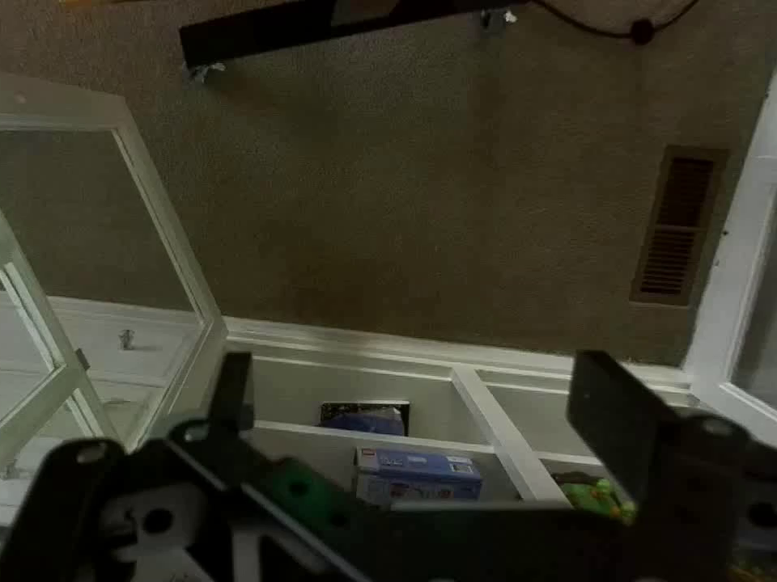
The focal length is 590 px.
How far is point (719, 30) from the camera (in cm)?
113.7
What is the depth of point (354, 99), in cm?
118.1
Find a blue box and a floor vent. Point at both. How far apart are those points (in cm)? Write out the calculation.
Blue box: at (405, 475), depth ≈ 91.7 cm
Floor vent: at (692, 164), depth ≈ 121.4 cm
Offset across the image ≈ 84.0 cm
Depth offset = 121.4 - 91.7 = 29.7 cm
Straight-line distance = √(offset across the image² + depth offset²) = √(84.0² + 29.7²) = 89.1 cm
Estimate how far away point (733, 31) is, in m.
1.138
